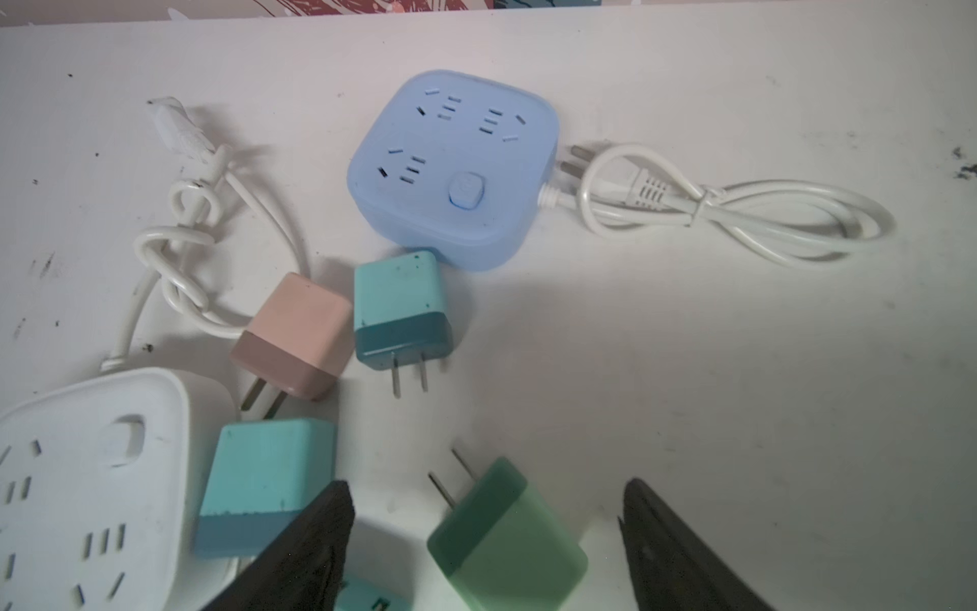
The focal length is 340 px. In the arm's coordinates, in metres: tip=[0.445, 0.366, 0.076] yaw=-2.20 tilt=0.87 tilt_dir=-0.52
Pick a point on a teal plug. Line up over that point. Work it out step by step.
Teal plug: pixel (402, 327)
Going straight down, the gripper lands at: (495, 484)
Error right in the image ≈ -0.040 m
Error up in the image ≈ 0.058 m
Image right, in the arm's axes = (cos(yaw), sin(yaw)) = (cos(-2.20), sin(-2.20)) = (-0.589, -0.808)
Image up, in the arm's axes = (-sin(yaw), cos(yaw)) = (0.808, -0.589)
Move = error right × image right + error up × image up = -0.040 × (-0.589, -0.808) + 0.058 × (0.808, -0.589) = (0.070, -0.002) m
Target = tip + move = (0.445, 0.366) + (0.070, -0.002) = (0.515, 0.364) m
Length of the move = √(0.070² + (-0.002)²) = 0.070 m
Lined up before the move (within 0.02 m)? 0.070 ≥ 0.02, so no
